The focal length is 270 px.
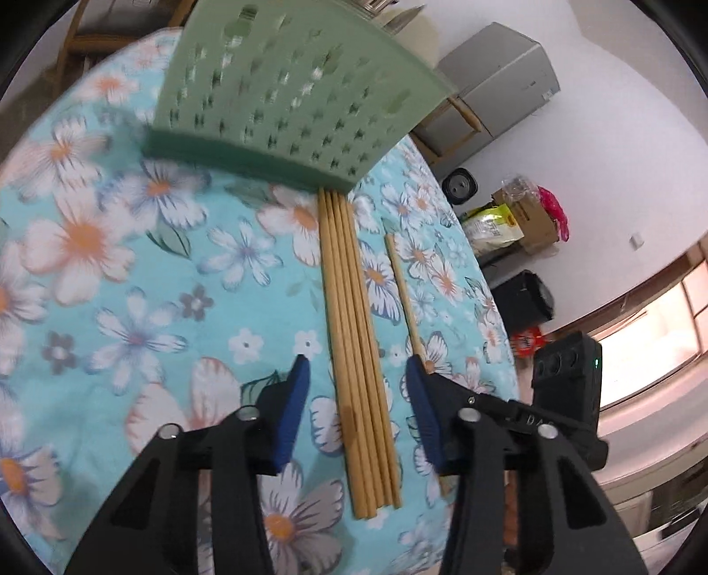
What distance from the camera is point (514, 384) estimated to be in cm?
31.5

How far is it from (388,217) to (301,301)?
0.509ft

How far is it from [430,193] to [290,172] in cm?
26.3

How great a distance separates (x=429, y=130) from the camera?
171.2 cm

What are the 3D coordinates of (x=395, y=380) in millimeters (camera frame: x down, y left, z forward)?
(55, -28, 177)

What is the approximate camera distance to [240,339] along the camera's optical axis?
0.12 metres

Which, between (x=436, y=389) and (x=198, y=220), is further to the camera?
(x=198, y=220)

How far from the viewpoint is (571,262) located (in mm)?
1466

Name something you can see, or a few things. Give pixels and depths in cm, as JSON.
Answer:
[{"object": "floral tablecloth", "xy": [132, 288], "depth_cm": 9.3}, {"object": "grey cabinet", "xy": [495, 89], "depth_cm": 134.1}, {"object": "dark bin", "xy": [522, 296], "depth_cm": 139.4}, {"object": "green perforated basket", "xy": [288, 97], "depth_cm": 13.1}]

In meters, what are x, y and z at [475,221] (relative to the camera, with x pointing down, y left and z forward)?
(-0.482, -0.760, 1.552)

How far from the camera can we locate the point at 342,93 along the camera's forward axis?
0.453ft

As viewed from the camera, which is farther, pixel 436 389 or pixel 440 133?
pixel 440 133

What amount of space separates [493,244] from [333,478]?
1666 mm

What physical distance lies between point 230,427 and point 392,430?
0.11 metres

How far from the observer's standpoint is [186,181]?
133 millimetres

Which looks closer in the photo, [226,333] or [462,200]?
[226,333]

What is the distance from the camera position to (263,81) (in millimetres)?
115

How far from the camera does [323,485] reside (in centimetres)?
11.0
